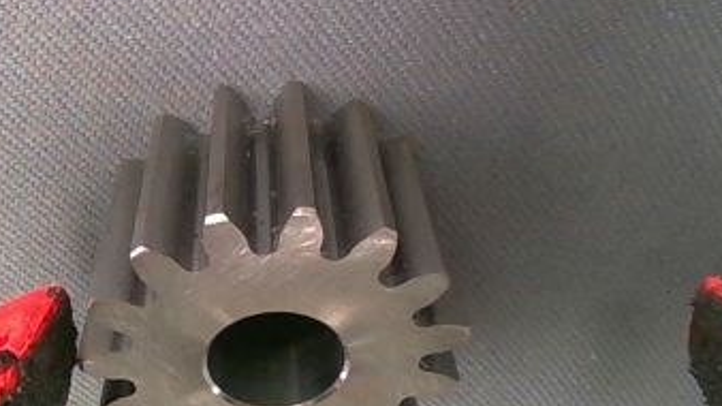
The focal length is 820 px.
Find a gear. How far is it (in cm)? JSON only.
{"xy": [255, 342], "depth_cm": 9.6}
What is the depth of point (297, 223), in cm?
7.8
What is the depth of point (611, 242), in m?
0.12
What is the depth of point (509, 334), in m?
0.12
